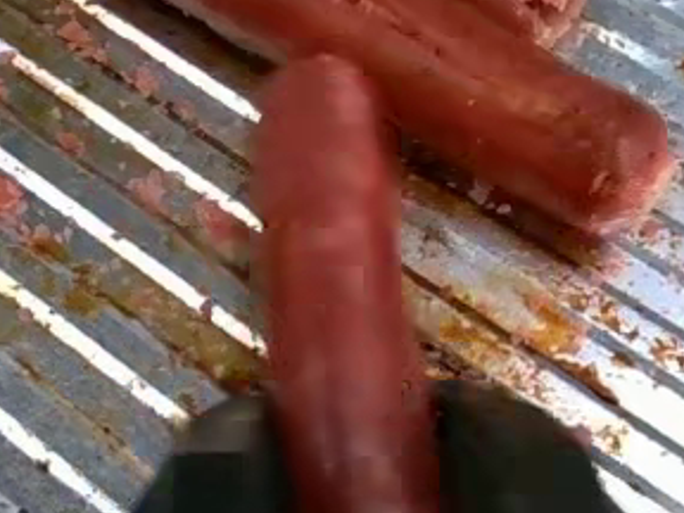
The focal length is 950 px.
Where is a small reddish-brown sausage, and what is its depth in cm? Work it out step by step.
Position in the image: (340, 366)
Opposite edges: (296, 491), (438, 479)
Size in the image = √((438 − 296)² + (491 − 479)²) = 143 px
True size ≈ 1.3 cm
Depth = focal length × true size ÷ size in the image = 950 × 1.3 ÷ 143 = 8.6 cm
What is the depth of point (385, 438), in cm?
8.6
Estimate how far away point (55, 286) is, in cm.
12.0
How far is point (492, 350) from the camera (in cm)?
11.8
